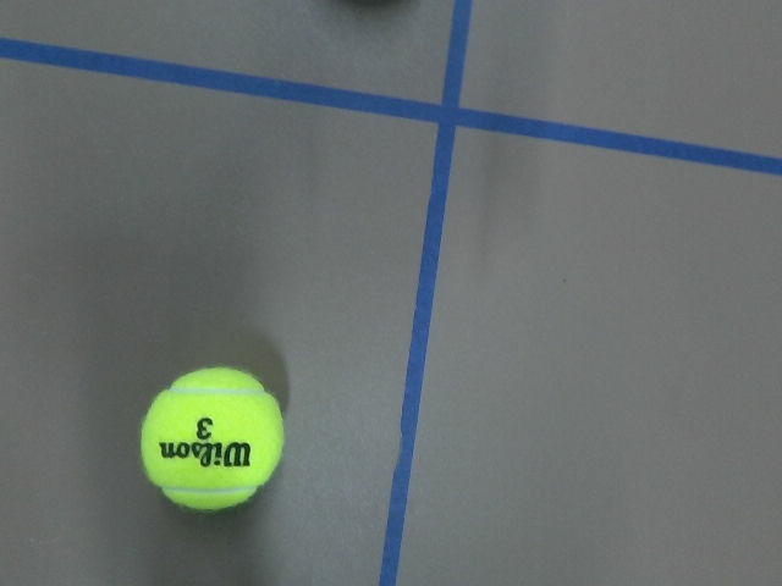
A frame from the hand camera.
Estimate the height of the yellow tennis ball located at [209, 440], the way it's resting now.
Its top is 65 mm up.
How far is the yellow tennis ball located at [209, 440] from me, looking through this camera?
Its depth is about 262 mm.
